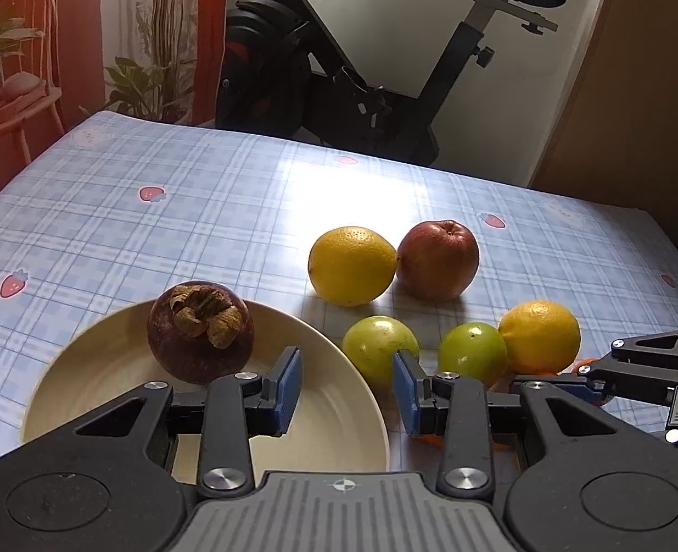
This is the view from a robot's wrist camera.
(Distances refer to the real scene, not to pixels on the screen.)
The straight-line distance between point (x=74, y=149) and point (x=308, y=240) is 31.8 cm.
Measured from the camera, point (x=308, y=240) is 34.6 cm away.
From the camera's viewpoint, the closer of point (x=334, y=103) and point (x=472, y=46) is point (x=472, y=46).
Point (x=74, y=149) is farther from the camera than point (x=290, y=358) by 26.5 cm.
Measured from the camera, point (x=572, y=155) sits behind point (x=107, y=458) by 51.0 cm.
